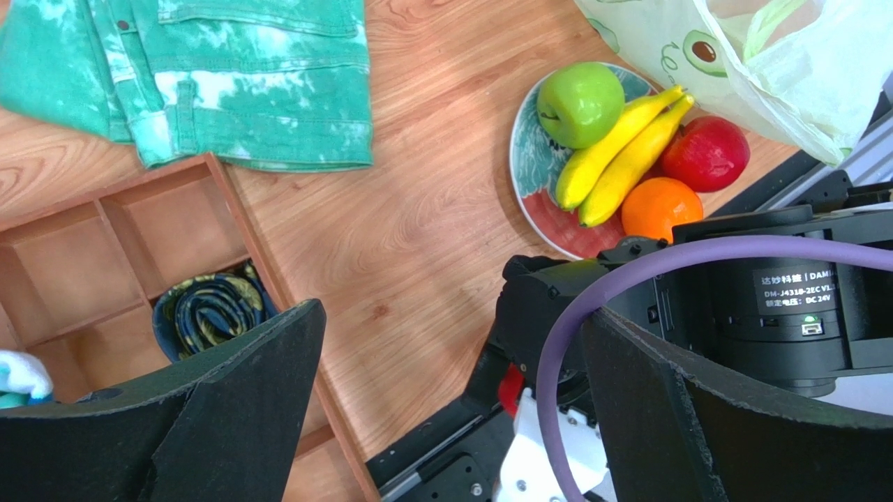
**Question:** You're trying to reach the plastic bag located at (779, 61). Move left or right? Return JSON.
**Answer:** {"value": "right"}

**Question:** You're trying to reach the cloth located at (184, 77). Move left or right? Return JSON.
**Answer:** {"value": "left"}

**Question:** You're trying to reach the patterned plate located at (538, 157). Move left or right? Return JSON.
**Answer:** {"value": "right"}

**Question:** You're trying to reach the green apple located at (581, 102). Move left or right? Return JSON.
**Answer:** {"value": "right"}

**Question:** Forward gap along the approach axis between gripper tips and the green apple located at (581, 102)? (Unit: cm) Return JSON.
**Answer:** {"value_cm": 29.3}

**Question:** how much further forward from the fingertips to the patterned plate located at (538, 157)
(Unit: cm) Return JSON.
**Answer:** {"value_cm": 30.1}

